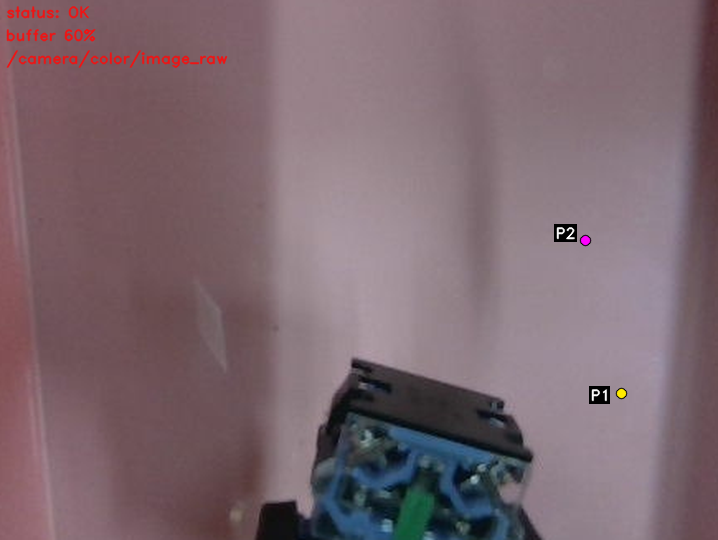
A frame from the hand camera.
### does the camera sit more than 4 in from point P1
Yes.

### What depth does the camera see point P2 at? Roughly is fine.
7 in.

